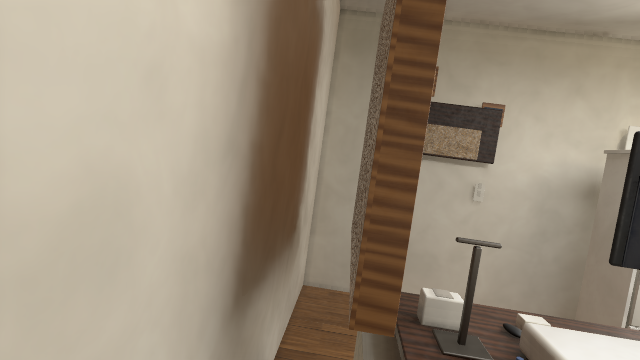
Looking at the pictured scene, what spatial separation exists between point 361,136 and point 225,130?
10.168ft

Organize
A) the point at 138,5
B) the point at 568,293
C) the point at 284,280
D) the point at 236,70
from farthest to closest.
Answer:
1. the point at 568,293
2. the point at 284,280
3. the point at 236,70
4. the point at 138,5

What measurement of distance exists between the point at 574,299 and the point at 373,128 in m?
3.77

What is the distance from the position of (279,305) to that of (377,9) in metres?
3.02

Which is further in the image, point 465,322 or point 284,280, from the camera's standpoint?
point 284,280

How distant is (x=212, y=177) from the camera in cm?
97.8

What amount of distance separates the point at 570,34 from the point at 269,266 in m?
3.82

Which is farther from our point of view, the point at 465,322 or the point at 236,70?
the point at 465,322

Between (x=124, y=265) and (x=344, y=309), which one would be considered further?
(x=344, y=309)

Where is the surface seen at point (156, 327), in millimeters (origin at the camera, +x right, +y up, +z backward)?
(-339, -306, -781)

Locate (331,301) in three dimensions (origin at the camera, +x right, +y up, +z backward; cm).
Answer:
(11.7, -123.6, -383.4)

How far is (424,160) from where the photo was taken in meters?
3.98

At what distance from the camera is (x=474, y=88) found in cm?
389.1

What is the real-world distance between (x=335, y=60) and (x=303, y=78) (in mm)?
1926

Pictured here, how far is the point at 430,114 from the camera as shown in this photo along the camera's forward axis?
3850mm

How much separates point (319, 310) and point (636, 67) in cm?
393.4

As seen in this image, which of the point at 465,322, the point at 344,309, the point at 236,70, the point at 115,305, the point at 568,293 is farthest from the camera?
the point at 568,293

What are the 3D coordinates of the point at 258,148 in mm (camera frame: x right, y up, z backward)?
(-229, 117, -1404)

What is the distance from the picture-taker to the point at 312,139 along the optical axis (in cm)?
311.5

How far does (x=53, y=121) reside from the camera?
17.41 inches

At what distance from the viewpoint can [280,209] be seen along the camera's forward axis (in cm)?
206.4

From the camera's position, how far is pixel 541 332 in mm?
1487

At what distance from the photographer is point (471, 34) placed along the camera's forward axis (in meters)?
3.86
